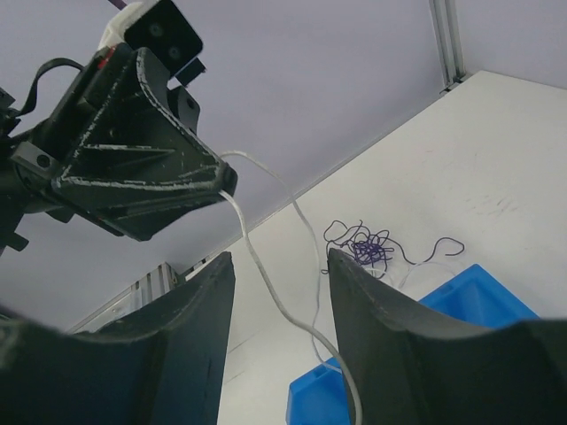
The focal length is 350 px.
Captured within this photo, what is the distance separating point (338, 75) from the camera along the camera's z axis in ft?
2.118

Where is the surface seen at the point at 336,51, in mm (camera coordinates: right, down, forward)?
(93, -297, 618)

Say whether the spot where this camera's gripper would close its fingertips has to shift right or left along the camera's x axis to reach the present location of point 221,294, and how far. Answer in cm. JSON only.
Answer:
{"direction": "left", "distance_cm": 2.0}

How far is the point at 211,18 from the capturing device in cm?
52.1

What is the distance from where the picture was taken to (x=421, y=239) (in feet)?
1.579

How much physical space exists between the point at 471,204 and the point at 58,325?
808mm

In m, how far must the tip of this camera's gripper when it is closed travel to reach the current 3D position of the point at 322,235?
0.428

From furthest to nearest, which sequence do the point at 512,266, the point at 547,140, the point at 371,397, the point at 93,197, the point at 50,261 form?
1. the point at 50,261
2. the point at 547,140
3. the point at 512,266
4. the point at 93,197
5. the point at 371,397

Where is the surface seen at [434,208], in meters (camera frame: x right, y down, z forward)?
(0.220, -0.012, 0.506)

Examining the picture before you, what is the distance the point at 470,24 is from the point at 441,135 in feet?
0.712

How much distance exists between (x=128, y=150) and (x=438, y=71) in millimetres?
732

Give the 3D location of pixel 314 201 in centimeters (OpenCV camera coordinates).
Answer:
(5.5, -2.9, 64.0)

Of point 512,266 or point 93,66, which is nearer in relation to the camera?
point 93,66

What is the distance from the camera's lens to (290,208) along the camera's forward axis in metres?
0.661

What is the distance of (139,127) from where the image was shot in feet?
0.591

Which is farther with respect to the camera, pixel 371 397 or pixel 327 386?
pixel 327 386

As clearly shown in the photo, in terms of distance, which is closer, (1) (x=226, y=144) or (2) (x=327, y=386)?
(2) (x=327, y=386)

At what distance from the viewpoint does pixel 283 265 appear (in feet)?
1.878

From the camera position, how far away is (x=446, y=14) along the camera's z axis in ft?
2.082

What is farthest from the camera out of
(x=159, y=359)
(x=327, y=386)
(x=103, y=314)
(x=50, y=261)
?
(x=103, y=314)

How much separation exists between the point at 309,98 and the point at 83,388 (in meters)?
0.656

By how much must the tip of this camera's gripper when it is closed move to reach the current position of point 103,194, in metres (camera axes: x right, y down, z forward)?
(-0.082, -0.028, 0.008)

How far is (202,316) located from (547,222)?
0.472 m

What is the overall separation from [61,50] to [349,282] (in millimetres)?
556

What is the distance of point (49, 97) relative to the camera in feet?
1.633

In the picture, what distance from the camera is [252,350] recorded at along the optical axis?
19.34 inches

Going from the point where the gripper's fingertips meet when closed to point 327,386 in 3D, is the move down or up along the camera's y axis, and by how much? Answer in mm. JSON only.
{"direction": "down", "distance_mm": 141}
